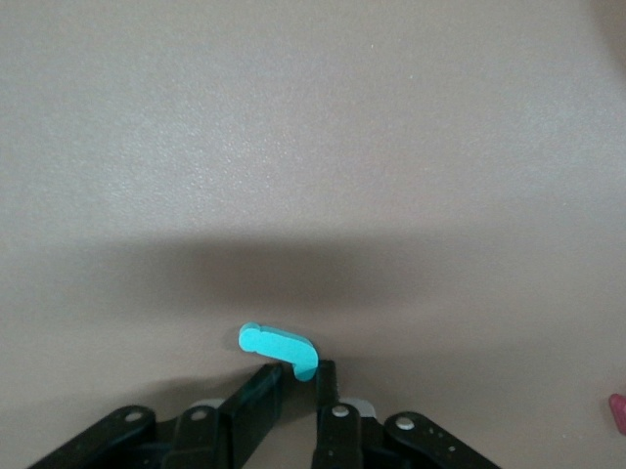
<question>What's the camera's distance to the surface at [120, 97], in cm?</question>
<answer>roughly 13.7 centimetres</answer>
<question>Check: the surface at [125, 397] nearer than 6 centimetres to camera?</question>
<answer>no</answer>
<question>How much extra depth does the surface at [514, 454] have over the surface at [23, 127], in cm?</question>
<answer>roughly 4.3 centimetres</answer>
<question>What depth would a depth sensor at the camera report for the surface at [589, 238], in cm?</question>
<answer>roughly 17.5 centimetres</answer>
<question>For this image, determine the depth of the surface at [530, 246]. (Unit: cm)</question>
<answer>roughly 17.0 centimetres</answer>
